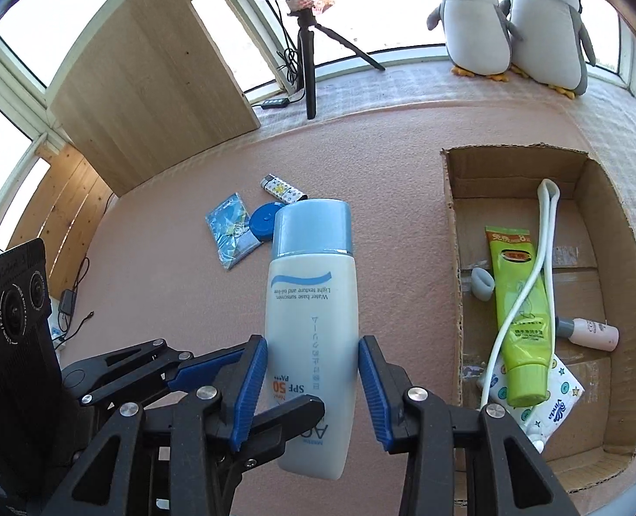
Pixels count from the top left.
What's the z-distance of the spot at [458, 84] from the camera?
The depth is 33.0 centimetres.
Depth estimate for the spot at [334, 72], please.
That's 45.4 centimetres.
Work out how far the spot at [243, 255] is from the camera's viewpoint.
30.6 centimetres from the camera.
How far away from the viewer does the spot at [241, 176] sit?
It's roughly 39.4 centimetres from the lens.
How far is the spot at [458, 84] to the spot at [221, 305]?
Straight line: 48.6 centimetres.
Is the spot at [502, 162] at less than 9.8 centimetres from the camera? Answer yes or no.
no
